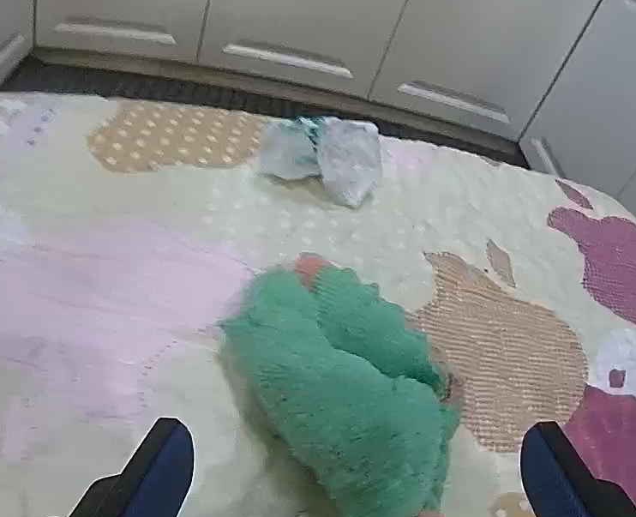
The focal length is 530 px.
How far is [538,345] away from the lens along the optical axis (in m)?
0.269

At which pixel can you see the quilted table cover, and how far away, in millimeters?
(21, 357), 191 millimeters

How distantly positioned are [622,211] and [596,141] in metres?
0.837

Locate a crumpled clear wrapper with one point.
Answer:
(330, 155)

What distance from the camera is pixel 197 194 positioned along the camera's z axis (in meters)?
0.280

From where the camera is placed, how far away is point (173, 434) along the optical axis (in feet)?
0.346

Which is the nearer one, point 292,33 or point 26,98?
point 26,98

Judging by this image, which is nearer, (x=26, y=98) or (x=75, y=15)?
(x=26, y=98)

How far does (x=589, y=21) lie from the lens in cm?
116.0

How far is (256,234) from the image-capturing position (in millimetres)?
270

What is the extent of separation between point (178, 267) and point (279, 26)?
3.725 ft

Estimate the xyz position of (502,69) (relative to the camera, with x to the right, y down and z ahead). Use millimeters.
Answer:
(486, -516, 1299)

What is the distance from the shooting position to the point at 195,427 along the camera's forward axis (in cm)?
19.3

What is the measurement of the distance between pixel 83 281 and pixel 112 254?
21 millimetres

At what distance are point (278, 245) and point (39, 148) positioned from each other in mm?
154

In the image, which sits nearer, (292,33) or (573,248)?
(573,248)

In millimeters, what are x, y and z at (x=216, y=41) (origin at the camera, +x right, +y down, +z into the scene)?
(-262, -551, 1246)

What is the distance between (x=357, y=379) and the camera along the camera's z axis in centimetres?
17.4

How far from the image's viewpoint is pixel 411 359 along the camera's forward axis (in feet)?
0.609
